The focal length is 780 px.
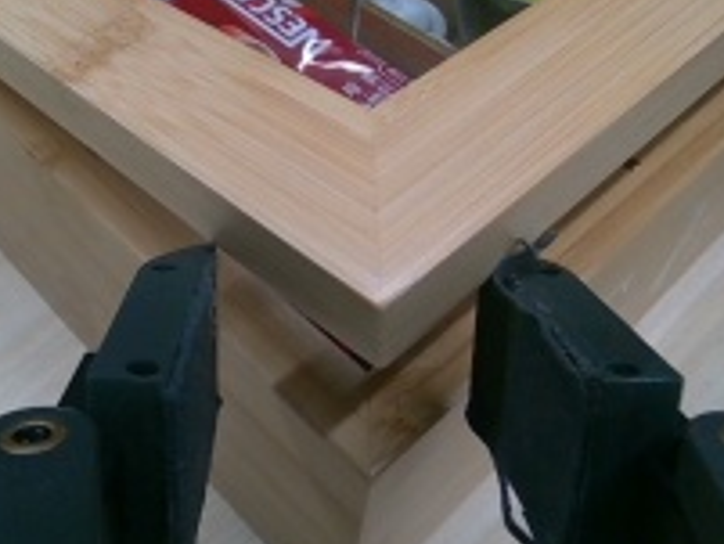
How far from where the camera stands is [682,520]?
0.07 meters

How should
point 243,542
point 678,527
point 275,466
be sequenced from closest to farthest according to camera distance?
point 678,527, point 275,466, point 243,542

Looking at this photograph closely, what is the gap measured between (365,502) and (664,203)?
0.07 m

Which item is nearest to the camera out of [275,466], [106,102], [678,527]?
[678,527]

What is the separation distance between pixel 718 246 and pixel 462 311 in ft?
0.52

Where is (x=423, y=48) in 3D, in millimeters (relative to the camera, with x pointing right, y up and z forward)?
(13, 48, 169)

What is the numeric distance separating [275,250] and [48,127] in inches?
2.84

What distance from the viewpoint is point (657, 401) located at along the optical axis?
7.4 centimetres

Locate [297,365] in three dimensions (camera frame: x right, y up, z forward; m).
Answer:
(-0.009, -0.012, 0.102)

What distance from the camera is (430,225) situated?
0.09 m

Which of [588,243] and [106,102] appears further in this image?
[588,243]

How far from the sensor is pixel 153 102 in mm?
99

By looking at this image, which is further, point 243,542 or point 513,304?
point 243,542

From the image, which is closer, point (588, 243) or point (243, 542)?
point (588, 243)

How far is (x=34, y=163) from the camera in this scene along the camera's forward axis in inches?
5.38

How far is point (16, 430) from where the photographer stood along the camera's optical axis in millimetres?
67

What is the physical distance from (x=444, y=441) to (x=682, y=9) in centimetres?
7.4

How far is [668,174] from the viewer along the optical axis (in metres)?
0.14

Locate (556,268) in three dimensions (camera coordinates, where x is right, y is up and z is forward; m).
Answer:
(0.023, 0.000, 0.095)

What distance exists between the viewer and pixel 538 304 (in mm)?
86

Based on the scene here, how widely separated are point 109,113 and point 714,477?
0.256 ft

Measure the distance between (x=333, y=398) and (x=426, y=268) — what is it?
2.4 centimetres

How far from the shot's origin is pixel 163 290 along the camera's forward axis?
0.09m
